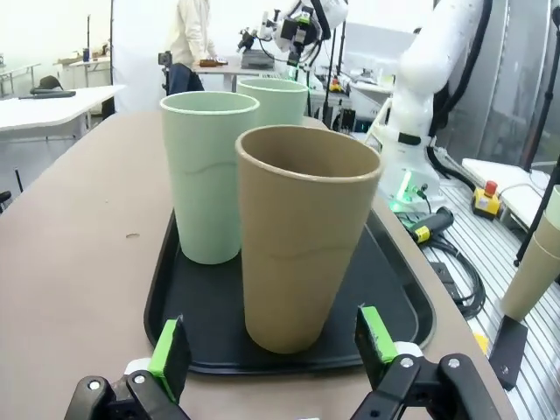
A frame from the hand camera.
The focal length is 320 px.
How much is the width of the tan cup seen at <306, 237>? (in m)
0.07 metres wide.
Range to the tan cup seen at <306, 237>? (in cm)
The camera is 17 centimetres from the tan cup seen at <306, 237>.
